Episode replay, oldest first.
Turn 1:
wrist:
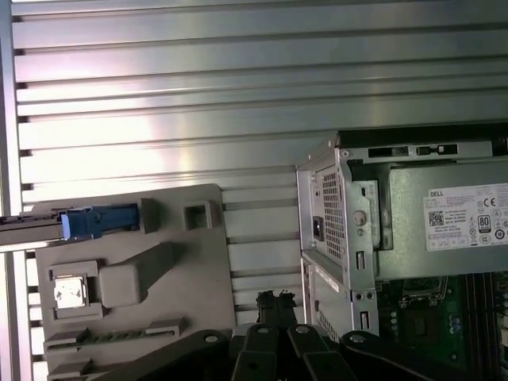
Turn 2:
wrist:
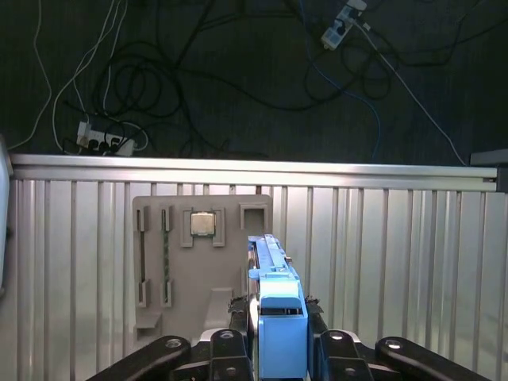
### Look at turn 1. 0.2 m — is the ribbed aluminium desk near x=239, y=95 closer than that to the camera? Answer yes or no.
no

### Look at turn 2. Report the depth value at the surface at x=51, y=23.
1.275 m

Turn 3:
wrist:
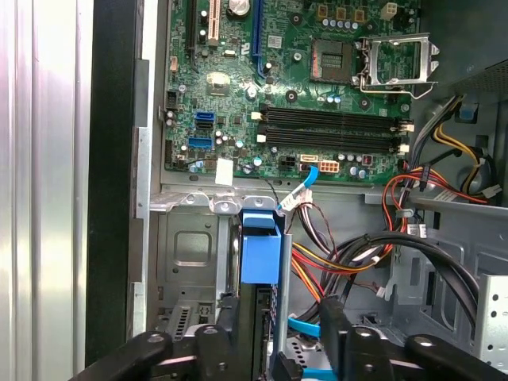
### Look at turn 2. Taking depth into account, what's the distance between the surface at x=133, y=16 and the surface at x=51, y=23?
0.343 m

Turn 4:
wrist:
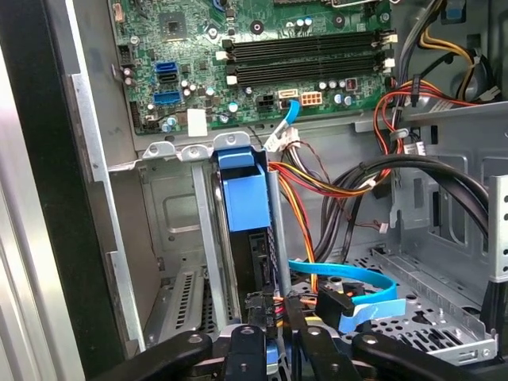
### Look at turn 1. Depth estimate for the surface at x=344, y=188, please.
0.198 m

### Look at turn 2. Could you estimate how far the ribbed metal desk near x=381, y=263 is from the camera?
0.490 m

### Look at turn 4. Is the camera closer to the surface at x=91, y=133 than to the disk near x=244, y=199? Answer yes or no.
yes

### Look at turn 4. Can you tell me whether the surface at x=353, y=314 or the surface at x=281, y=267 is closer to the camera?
the surface at x=353, y=314

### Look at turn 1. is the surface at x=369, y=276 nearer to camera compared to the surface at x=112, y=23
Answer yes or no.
yes

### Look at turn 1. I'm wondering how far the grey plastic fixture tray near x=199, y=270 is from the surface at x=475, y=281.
0.313 m

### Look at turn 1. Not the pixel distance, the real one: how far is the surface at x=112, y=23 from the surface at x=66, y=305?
0.328 m

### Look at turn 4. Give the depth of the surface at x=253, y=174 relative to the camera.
0.161 m

